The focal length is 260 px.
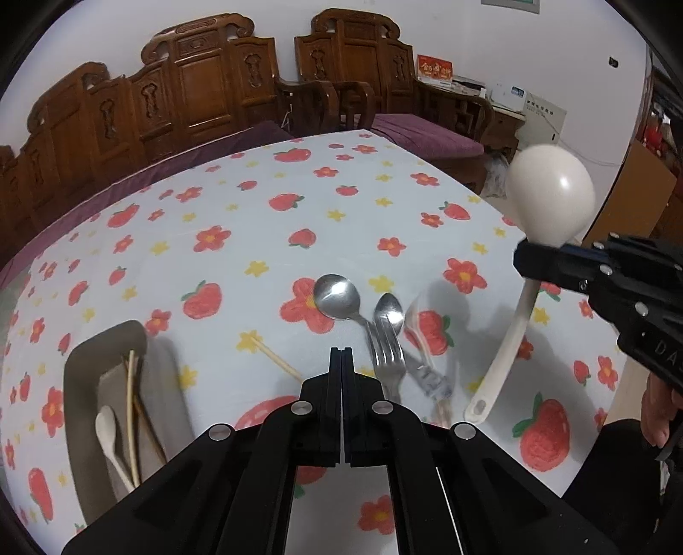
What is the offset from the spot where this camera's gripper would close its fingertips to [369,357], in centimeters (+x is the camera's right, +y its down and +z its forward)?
(2.5, 2.5, 9.7)

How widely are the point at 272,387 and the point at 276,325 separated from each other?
6.3cm

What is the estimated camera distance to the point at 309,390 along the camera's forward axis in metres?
0.097

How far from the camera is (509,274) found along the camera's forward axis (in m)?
0.299

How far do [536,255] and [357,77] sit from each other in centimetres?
143.1

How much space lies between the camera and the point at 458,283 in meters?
0.286

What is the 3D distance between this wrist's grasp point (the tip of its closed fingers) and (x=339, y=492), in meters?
0.119

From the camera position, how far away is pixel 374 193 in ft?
1.314

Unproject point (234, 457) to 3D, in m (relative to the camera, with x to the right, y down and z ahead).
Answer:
(-0.032, 0.050, 0.062)

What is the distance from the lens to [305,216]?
35.5cm

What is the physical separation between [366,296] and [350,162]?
33.5cm

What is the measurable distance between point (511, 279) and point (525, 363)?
0.396 ft

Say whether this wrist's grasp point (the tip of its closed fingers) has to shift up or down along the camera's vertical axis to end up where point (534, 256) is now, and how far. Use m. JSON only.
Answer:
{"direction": "up", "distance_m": 0.051}

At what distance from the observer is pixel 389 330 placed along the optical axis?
241 millimetres

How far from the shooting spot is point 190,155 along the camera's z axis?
0.814 m

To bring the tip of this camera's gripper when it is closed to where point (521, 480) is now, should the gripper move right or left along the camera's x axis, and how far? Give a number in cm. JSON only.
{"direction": "right", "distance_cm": 4.7}

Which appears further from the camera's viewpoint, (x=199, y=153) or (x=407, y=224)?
(x=199, y=153)

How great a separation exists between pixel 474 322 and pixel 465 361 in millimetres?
49

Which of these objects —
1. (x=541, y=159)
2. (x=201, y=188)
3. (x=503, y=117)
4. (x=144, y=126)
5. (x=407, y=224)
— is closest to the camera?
(x=541, y=159)

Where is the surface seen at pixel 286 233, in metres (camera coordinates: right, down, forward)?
(-0.070, -0.074, 0.330)

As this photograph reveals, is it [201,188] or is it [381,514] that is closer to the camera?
[381,514]

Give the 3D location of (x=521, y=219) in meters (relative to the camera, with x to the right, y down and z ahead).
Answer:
(0.089, -0.035, 0.104)

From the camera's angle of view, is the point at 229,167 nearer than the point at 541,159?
No

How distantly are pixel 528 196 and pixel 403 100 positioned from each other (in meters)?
1.528

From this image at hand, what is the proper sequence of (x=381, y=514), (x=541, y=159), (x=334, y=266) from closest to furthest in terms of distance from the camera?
(x=541, y=159) < (x=381, y=514) < (x=334, y=266)

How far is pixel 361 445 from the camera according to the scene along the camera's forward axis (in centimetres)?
6.9

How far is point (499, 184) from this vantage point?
1.396 meters
